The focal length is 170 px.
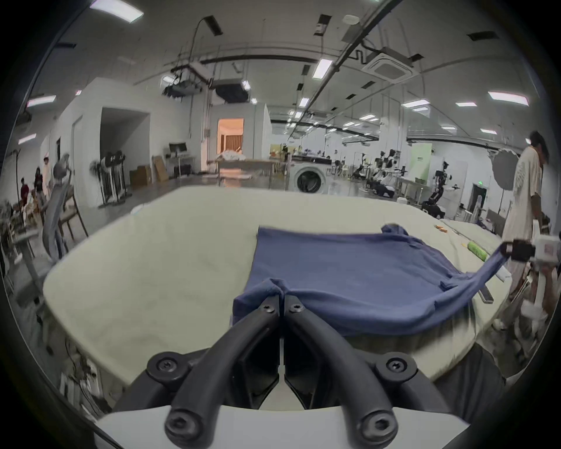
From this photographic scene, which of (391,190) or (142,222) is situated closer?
(142,222)

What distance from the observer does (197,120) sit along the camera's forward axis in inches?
205.65

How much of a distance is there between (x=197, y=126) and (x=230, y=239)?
7025mm

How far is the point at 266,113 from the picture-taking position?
637.6 cm

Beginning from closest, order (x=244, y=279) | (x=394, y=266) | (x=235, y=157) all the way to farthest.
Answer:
(x=244, y=279) < (x=394, y=266) < (x=235, y=157)

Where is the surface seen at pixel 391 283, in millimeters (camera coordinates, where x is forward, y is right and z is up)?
(336, 277, -148)

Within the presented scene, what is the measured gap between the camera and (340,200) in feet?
3.406

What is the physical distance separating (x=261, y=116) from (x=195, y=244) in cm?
726.2

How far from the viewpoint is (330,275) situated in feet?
1.189

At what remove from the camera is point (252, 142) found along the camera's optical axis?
641.3 cm

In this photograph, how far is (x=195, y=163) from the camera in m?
5.873

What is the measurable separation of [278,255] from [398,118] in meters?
8.596

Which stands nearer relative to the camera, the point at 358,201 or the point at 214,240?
the point at 214,240

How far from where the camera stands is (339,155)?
7.950 meters

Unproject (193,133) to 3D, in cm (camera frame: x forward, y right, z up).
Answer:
(540.6, -349.7, 367.3)

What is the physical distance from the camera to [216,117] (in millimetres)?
5820

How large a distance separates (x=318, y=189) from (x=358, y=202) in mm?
1387
